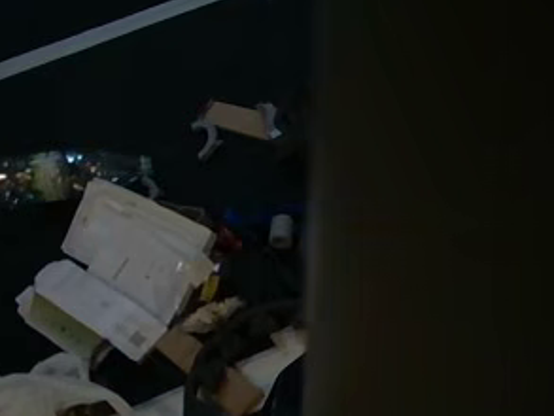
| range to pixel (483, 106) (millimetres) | 96 |
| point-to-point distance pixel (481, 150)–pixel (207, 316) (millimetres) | 596 |
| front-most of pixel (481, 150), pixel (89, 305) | pixel (481, 150) |
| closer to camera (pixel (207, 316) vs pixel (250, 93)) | pixel (207, 316) |
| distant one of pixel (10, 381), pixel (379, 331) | pixel (10, 381) |
